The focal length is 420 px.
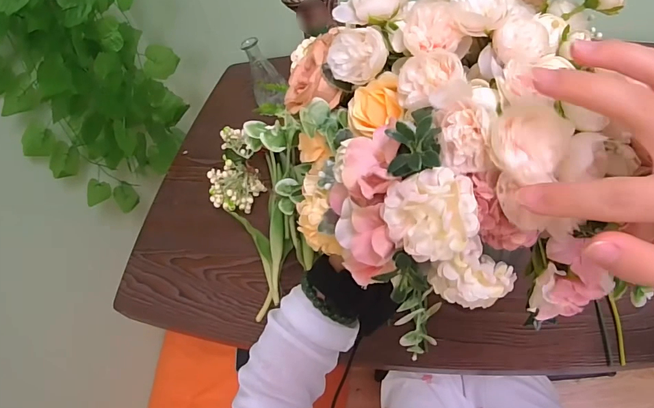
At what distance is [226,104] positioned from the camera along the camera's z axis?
2.889 feet

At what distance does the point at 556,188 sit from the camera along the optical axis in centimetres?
15.3

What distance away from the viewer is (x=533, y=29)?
0.657 ft

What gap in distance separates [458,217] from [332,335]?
0.700ft

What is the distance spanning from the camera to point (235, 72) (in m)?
0.92

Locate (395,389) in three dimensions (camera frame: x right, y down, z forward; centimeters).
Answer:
(9.0, 28.7, 60.0)

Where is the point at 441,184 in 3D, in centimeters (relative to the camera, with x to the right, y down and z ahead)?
(5.0, -0.8, 17.9)

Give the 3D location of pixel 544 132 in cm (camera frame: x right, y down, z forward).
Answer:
(9.5, -3.2, 16.7)

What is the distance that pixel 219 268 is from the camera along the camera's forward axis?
1.973 feet

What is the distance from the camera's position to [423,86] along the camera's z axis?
8.07 inches

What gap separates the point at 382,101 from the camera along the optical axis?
0.23 metres

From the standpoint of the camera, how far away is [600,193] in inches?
5.51

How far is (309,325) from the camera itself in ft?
1.14
